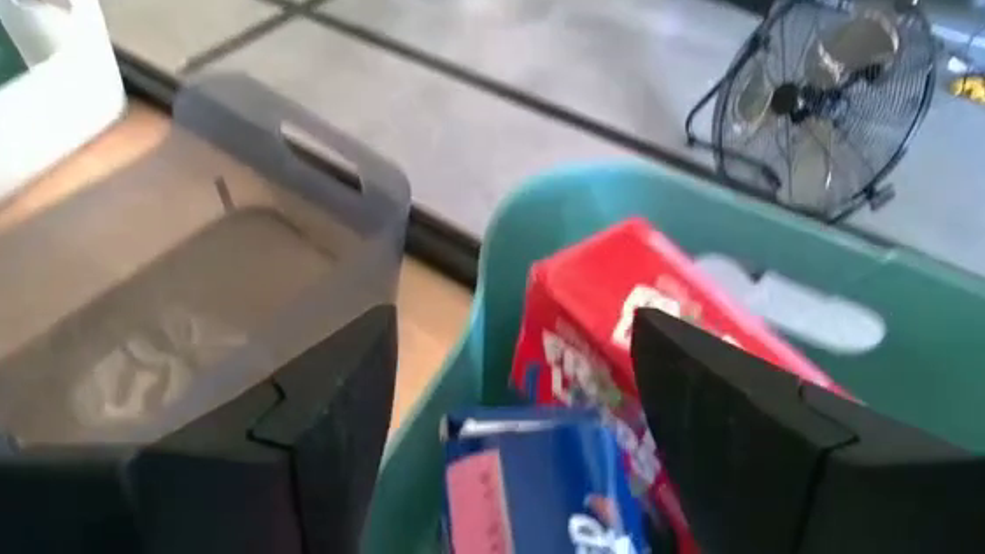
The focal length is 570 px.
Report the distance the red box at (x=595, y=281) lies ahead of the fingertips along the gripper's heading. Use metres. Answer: 0.038
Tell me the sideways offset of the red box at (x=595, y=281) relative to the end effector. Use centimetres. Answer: 2.2 to the right
